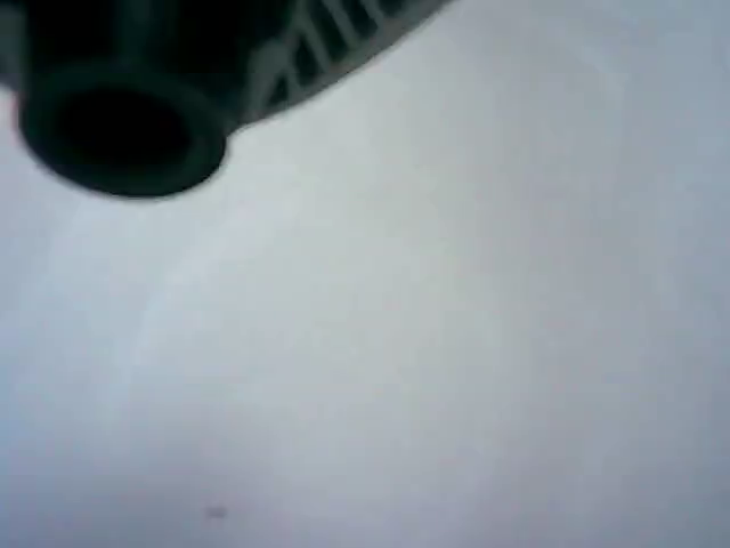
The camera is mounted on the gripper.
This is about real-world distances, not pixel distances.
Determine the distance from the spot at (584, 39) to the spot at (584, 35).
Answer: Somewhere around 0.1 cm.
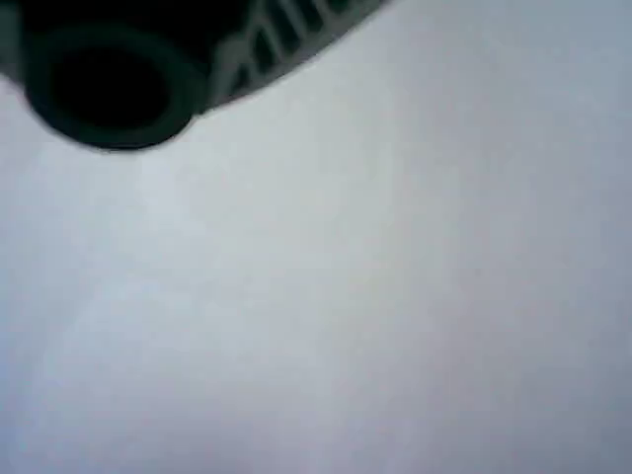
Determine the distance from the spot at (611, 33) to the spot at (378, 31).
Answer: Somewhere around 9.4 cm.
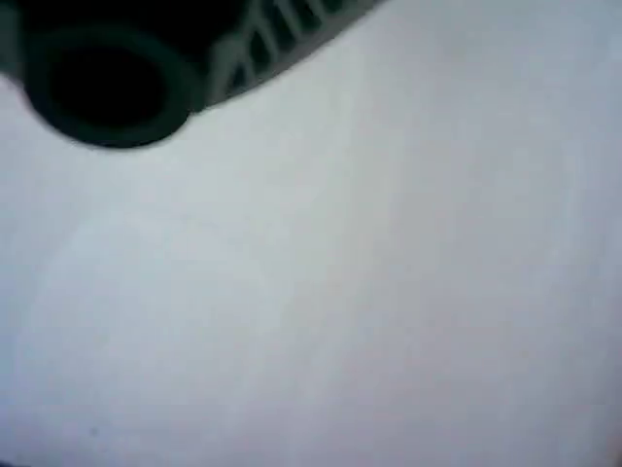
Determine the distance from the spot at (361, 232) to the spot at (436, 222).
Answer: Somewhere around 4.4 cm.
